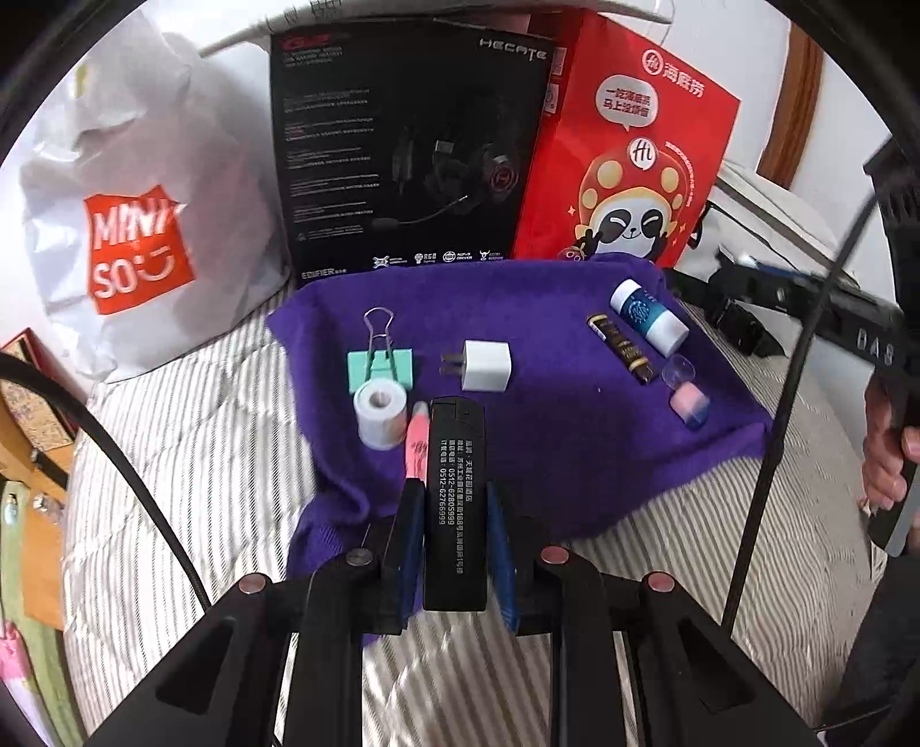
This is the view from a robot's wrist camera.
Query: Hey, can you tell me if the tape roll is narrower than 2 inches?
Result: yes
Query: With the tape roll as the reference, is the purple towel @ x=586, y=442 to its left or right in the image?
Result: right
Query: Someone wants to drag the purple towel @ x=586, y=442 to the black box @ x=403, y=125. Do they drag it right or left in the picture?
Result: left
